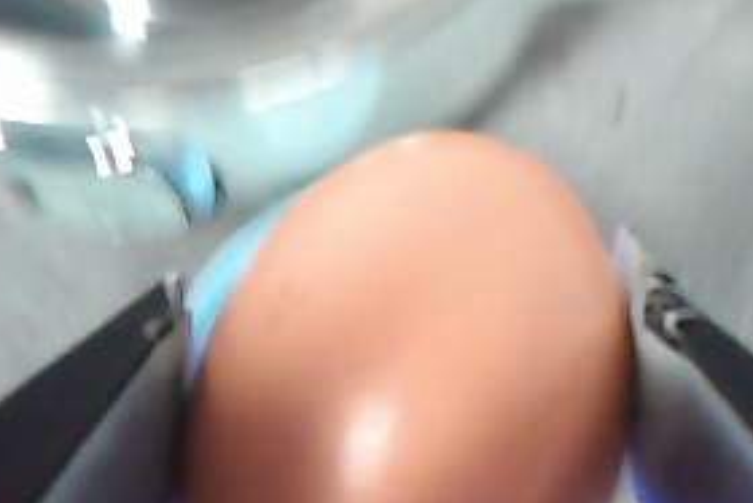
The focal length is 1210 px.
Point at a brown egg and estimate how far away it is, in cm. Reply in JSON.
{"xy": [415, 394], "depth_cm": 10.3}
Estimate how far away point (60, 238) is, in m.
0.384
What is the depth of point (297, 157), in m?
0.309
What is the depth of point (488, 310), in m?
0.109
